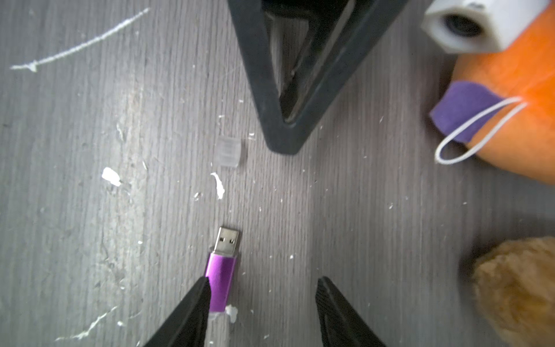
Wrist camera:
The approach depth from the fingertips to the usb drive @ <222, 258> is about 19 mm.
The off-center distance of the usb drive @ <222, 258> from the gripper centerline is 27 mm to the left.
